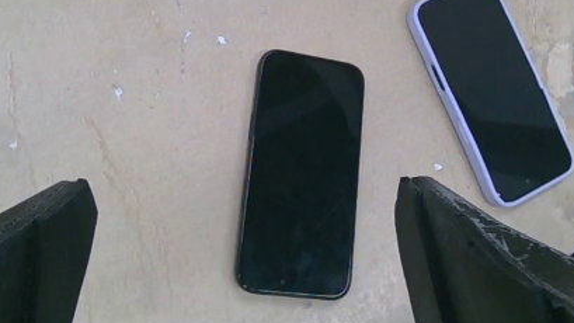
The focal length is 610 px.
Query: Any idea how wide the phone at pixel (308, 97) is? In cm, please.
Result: 6.9
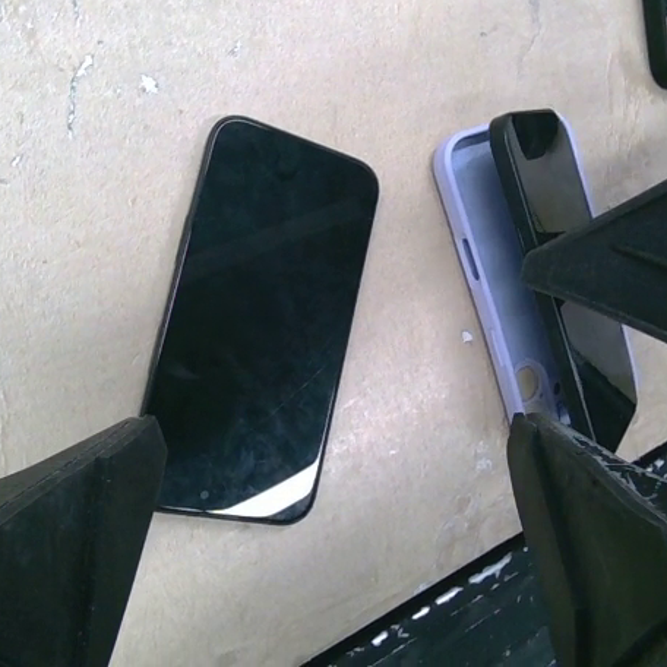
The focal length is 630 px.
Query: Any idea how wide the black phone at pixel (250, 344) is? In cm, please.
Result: 6.9
